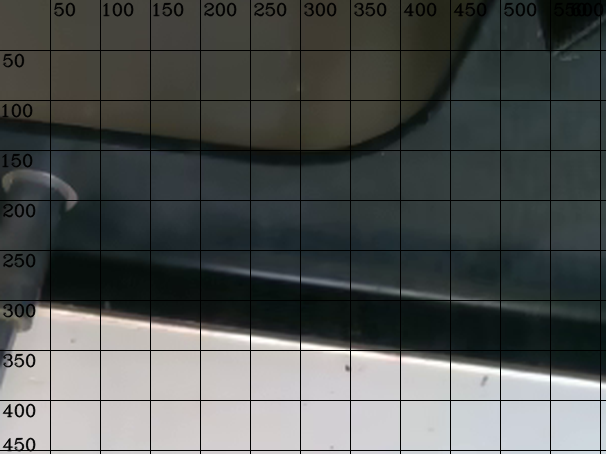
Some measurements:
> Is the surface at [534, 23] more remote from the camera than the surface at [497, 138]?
No.
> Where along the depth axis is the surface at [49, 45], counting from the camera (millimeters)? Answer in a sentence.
I'd say 290 millimetres.
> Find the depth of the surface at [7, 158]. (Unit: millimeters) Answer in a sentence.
It's about 344 millimetres away.
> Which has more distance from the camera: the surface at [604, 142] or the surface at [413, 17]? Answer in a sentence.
My answer is the surface at [604, 142].
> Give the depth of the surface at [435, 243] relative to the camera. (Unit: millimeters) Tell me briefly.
Roughly 409 millimetres.
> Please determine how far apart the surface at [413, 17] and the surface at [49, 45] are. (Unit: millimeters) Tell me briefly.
About 161 millimetres, straight-line.
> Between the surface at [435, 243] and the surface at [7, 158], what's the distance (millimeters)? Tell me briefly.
Looks like 252 millimetres.
